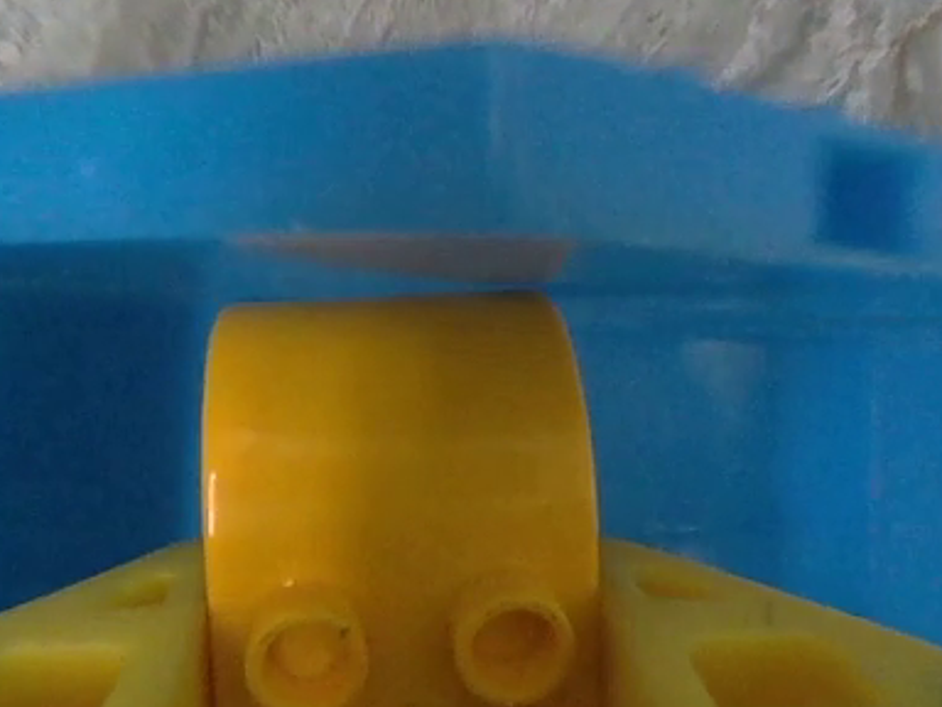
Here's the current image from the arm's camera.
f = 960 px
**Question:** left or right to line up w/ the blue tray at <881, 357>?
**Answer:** Right.

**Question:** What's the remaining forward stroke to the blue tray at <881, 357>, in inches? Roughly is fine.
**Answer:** ~5 inches.

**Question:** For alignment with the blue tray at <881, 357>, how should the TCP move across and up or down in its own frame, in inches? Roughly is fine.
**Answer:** Right by 4 inches and down by 2 inches.

